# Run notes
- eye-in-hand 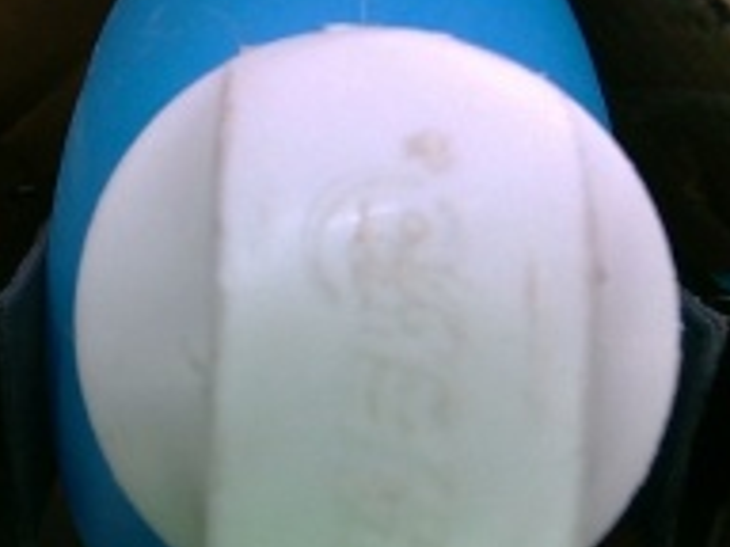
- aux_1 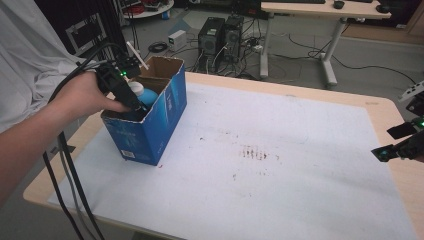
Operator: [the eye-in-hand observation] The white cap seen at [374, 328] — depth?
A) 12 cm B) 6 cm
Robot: B)
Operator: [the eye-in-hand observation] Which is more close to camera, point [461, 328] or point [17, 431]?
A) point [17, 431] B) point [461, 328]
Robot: B)
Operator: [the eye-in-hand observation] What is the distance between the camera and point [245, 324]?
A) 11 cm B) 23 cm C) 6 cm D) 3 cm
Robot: C)
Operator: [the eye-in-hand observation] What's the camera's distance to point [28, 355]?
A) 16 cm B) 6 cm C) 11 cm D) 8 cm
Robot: D)
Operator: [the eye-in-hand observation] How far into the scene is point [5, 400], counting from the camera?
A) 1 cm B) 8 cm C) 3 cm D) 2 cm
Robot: B)
